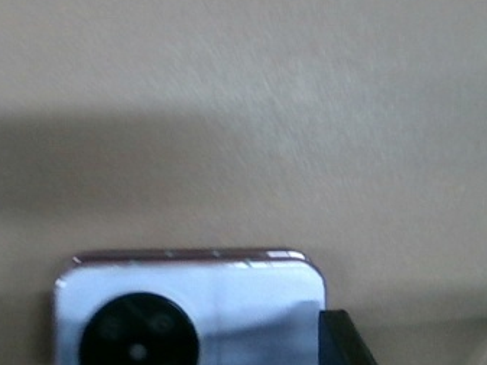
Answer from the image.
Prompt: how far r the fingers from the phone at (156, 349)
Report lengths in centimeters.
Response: 0.8 cm

